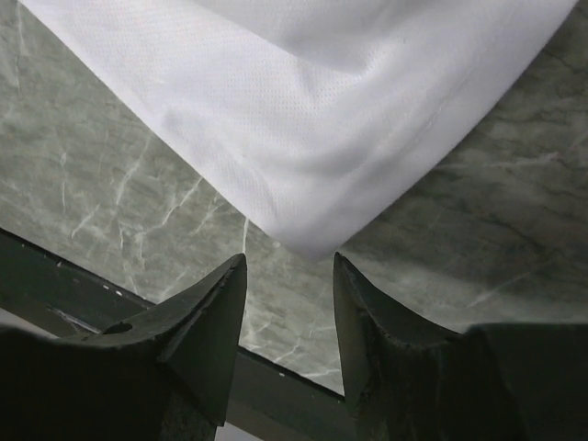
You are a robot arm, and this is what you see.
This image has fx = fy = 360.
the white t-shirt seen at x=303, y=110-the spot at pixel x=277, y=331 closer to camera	the white t-shirt seen at x=303, y=110
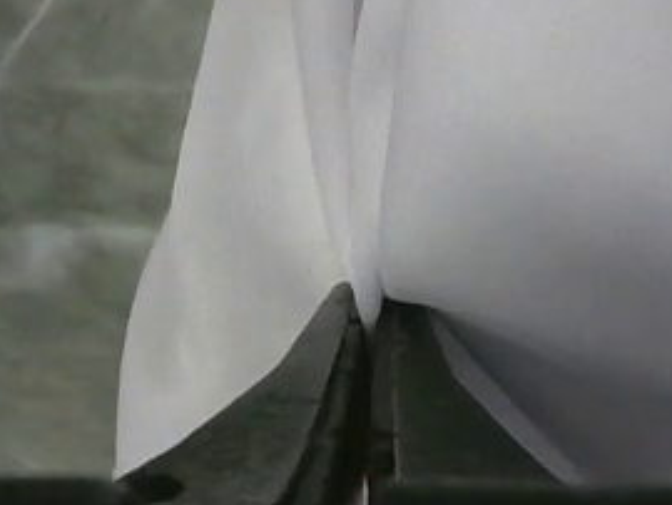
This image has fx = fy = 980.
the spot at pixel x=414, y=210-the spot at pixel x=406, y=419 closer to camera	the spot at pixel x=406, y=419
